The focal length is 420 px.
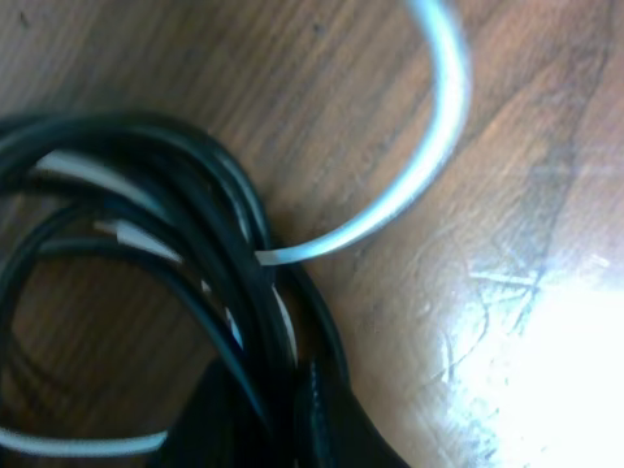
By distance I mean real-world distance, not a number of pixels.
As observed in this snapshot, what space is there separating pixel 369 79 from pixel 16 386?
0.13 m

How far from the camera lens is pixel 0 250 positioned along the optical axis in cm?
11.1

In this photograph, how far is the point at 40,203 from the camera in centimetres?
10.8

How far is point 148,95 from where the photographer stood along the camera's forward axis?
11.0 cm

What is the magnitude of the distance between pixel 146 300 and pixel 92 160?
0.04 meters

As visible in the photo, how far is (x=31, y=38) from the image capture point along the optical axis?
0.368ft

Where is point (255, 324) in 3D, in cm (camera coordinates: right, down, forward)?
(-1.3, 2.0, 9.4)

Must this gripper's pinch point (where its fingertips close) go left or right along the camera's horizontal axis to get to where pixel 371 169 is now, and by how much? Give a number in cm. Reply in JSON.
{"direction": "right", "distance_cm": 2.4}

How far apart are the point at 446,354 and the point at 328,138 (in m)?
0.06

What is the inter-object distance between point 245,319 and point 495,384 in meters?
0.06

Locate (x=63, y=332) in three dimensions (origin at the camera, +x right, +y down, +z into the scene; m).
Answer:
(-0.070, 0.028, 0.113)

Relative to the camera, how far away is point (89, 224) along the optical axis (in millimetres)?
104

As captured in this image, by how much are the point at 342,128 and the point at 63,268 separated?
0.08 m

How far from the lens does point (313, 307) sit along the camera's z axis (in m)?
0.10

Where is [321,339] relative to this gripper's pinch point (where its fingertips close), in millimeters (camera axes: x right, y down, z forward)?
(12, -8, 10)

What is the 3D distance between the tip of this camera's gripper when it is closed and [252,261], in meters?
0.03

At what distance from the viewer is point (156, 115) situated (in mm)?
109

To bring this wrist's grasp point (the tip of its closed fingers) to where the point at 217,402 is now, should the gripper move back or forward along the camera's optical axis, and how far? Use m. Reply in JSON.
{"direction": "back", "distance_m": 0.028}

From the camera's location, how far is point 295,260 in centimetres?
10.5

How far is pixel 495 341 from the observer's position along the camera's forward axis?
104 mm

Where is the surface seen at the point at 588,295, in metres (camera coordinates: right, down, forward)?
(0.063, 0.014, 0.101)

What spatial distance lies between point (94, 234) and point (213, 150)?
0.127ft
